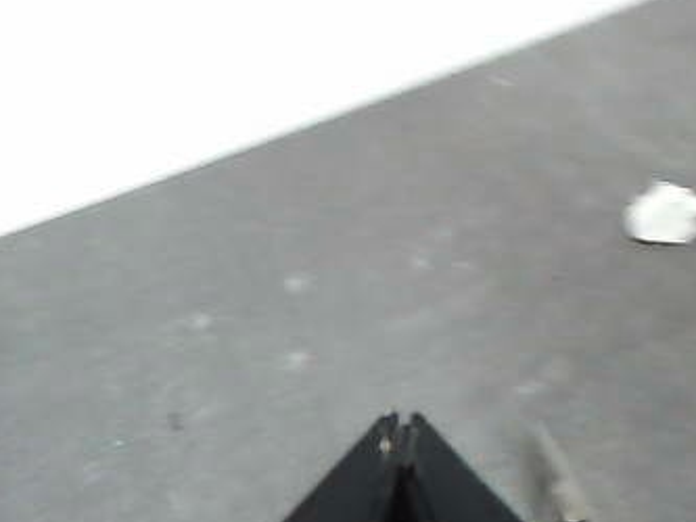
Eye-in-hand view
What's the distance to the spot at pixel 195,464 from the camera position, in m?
0.508 m
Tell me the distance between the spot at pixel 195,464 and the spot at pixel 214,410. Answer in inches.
1.5 in
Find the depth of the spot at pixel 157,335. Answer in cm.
60.8 cm
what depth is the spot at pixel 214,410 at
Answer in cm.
53.9 cm
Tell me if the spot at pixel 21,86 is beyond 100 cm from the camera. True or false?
False
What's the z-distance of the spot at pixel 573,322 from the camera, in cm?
52.1 cm
